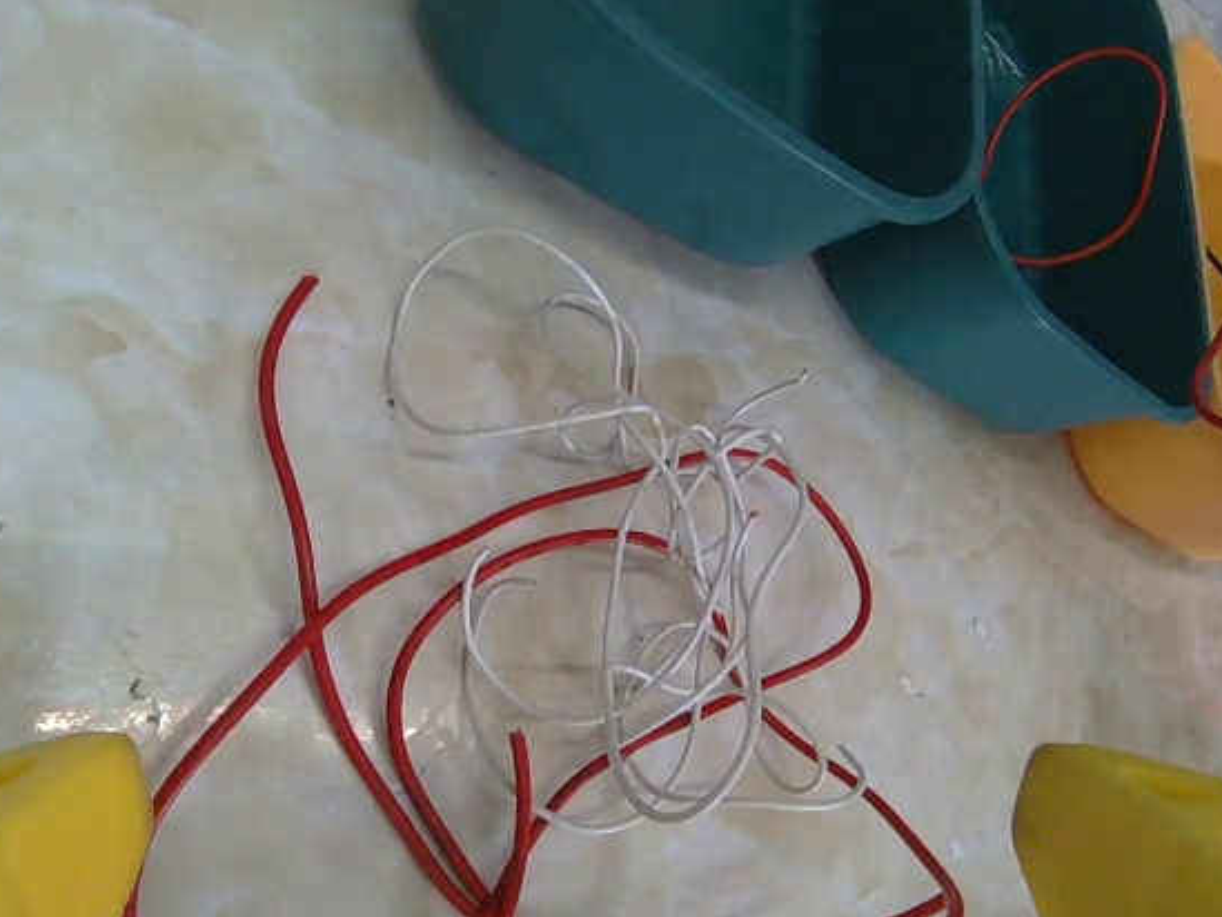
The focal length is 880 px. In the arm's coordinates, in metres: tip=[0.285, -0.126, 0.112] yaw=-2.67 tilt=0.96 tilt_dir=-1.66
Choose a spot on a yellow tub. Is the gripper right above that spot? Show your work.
Yellow tub: at (1209, 490)
Where the gripper would land: (275, 764)
Offset right in the picture: about 0.343 m
Offset up in the picture: about 0.101 m
Picture right, in the arm's axes = (cos(yaw), sin(yaw)) = (cos(-2.67), sin(-2.67)) = (-0.891, -0.454)
Picture up, in the arm's axes = (-sin(yaw), cos(yaw)) = (0.454, -0.891)
Move = offset right * picture right + offset up * picture up = 0.343 * (-0.891, -0.454) + 0.101 * (0.454, -0.891) = (-0.260, -0.246) m
New position = tip + move = (0.285, -0.126) + (-0.260, -0.246) = (0.025, -0.372) m
Distance to move = sqrt((-0.260)^2 + (-0.246)^2) = 0.358 m
Lined up (within 0.02 m)? 0.358 >= 0.02, so no
